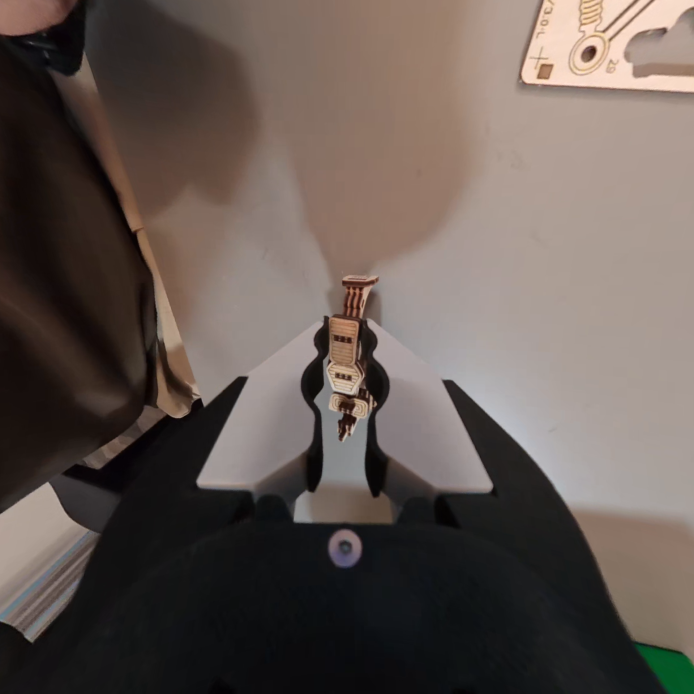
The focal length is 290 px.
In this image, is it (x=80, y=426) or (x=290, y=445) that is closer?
(x=290, y=445)

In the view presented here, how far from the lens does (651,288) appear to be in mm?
127

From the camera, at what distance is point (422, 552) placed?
0.162ft

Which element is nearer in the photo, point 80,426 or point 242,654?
point 242,654

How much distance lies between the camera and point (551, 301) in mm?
141

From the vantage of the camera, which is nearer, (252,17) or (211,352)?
(252,17)

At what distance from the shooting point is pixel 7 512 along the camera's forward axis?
1.391 meters

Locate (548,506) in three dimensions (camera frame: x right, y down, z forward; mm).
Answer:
(41, 33, 60)

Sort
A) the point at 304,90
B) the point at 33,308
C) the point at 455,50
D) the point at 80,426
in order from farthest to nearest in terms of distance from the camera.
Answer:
the point at 80,426 → the point at 33,308 → the point at 304,90 → the point at 455,50

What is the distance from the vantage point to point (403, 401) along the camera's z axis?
0.086 m

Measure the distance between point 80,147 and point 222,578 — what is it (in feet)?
0.991

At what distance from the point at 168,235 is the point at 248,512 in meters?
0.192

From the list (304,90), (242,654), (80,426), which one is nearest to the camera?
(242,654)

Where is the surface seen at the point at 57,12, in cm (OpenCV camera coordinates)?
(-10.4, -12.0, 10.5)

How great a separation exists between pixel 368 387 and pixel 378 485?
0.040m

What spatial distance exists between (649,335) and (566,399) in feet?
0.151

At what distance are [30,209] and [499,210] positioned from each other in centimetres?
27.7

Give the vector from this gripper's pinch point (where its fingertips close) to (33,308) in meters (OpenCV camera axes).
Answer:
(-0.213, -0.012, 0.045)

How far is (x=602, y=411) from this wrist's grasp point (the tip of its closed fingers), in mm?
145

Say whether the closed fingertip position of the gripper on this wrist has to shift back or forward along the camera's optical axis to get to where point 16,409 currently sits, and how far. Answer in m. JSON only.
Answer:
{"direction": "forward", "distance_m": 0.052}

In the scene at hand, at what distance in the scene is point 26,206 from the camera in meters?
0.183

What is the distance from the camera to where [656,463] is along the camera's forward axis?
0.522 feet

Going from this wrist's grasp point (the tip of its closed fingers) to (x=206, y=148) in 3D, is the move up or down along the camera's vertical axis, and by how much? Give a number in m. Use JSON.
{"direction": "up", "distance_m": 0.094}

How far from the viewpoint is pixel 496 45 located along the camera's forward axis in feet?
0.360

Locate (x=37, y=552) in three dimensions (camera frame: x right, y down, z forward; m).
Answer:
(-1.619, 1.073, 1.521)

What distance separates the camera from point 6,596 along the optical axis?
4.647ft

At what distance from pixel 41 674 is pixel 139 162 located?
0.220 meters
